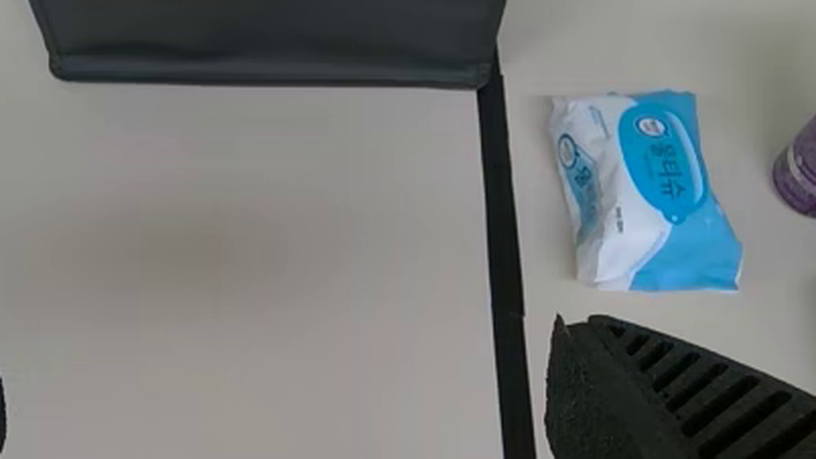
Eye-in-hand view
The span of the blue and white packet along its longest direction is 11.6 centimeters.
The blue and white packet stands 5.7 centimeters high.
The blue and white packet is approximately 7.9 centimeters in width.
